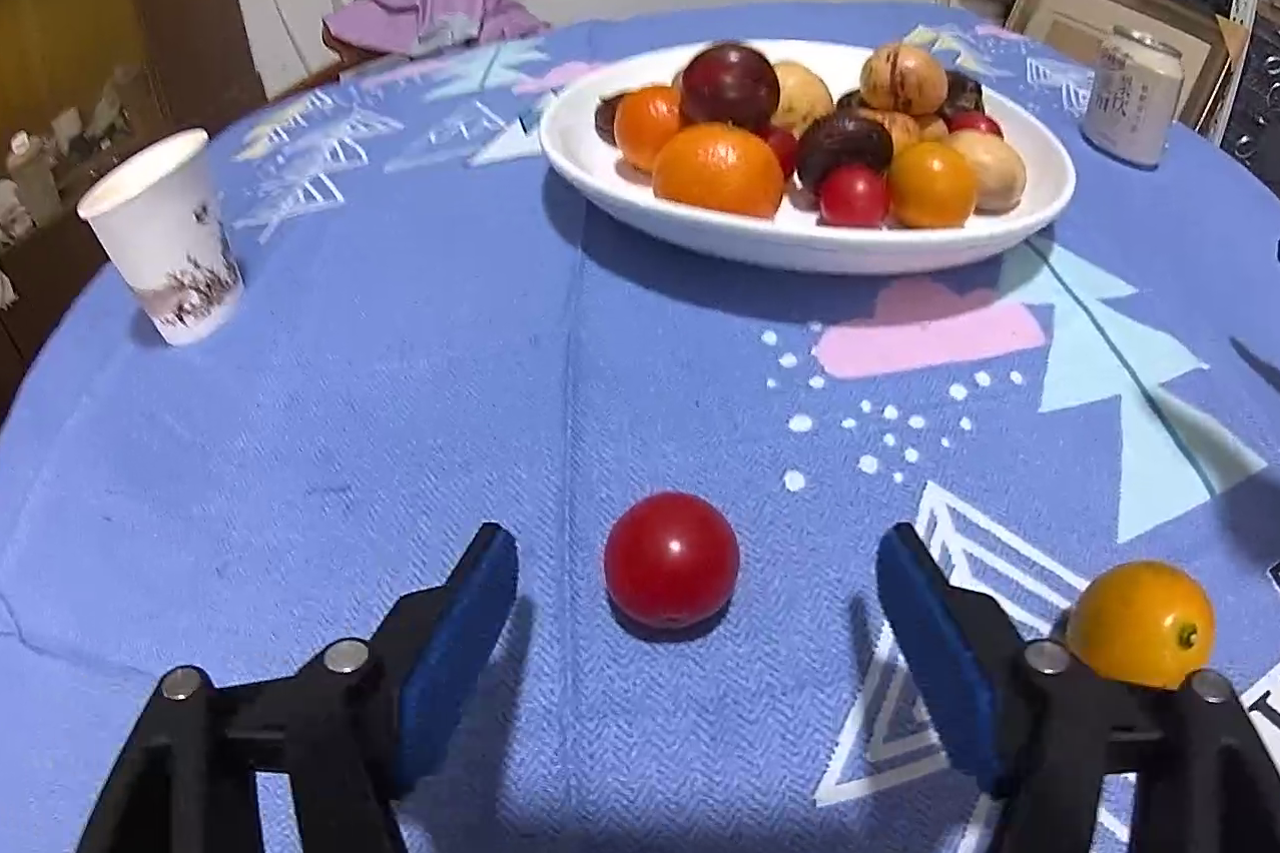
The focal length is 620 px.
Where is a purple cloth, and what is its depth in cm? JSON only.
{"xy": [425, 14], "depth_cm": 87.1}
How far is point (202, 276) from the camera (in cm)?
21.0
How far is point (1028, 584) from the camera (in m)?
0.138
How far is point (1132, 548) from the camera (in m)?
0.140
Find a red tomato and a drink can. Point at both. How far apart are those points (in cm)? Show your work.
Red tomato: at (672, 558), depth ≈ 11.9 cm
Drink can: at (1133, 94), depth ≈ 29.6 cm
Gap in the image plane ≈ 36.6 cm
Depth gap = 29.6 − 11.9 = 17.7 cm
Distance = √(gap in the image plane² + depth gap²) = √(36.6² + 17.7²) = 40.7 cm
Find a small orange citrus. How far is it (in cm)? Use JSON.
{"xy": [1143, 638], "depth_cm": 9.3}
